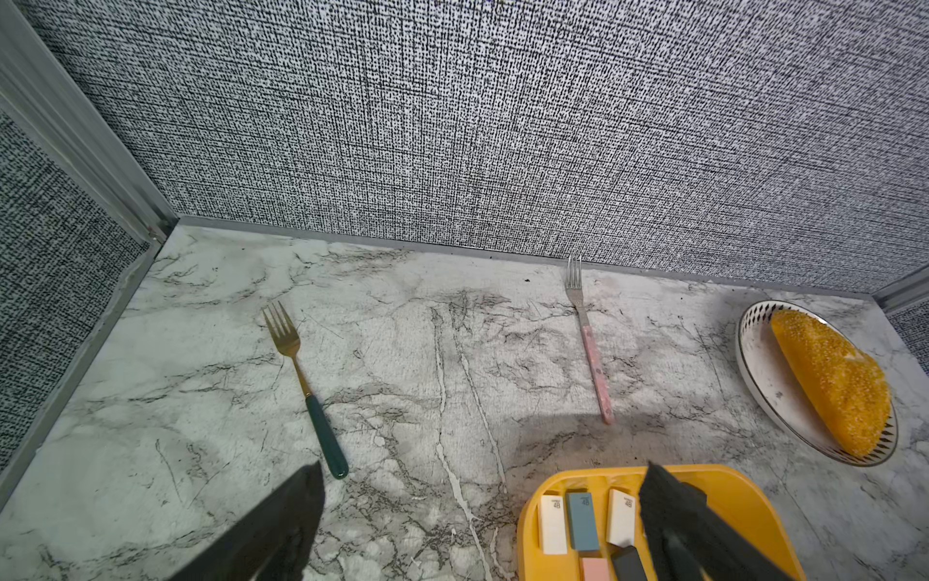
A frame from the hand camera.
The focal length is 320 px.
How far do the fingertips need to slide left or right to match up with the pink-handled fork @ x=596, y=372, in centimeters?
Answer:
14.8 right
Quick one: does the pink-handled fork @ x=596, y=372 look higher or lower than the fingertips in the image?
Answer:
higher
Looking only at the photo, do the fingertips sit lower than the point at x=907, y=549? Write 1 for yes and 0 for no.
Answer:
0
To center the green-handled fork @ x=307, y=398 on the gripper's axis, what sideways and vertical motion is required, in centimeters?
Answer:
16.9 left / 14.7 down
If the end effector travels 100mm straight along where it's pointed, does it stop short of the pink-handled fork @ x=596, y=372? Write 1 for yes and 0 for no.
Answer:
1
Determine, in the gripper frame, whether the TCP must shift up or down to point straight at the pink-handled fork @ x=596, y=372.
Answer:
down
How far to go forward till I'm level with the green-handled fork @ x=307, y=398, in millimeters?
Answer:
186
